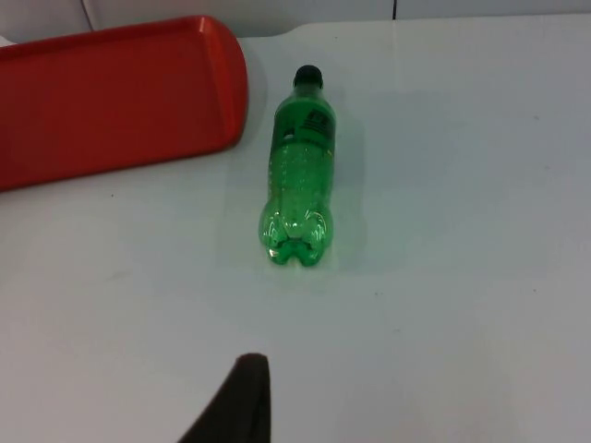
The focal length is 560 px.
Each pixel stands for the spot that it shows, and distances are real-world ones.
line length the spot at [397, 305] to the spot at [113, 82]: 17 inches
line length the spot at [513, 250] to the spot at [440, 63]: 11 inches
line length the spot at [570, 287] to the spot at [451, 118]: 9 inches
distance camera to the spot at [397, 305]: 18 inches
distance camera to the spot at [570, 287]: 18 inches
depth at the spot at [440, 63]: 26 inches
